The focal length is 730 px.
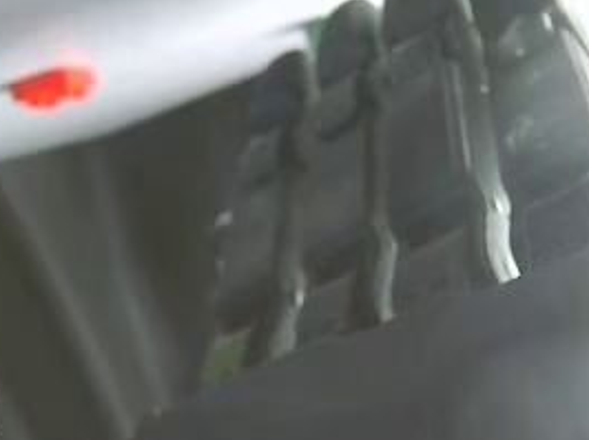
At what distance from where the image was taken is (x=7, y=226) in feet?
2.710

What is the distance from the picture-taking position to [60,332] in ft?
2.837

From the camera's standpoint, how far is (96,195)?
2.909 ft

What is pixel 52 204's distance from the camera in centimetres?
85.5

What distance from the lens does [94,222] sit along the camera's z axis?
2.903ft

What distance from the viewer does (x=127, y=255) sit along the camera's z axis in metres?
0.909

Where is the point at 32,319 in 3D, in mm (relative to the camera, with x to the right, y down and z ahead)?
(-303, 115, 843)

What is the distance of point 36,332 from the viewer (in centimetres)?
84.7

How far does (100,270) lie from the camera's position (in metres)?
0.891

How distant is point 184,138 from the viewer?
0.922 meters
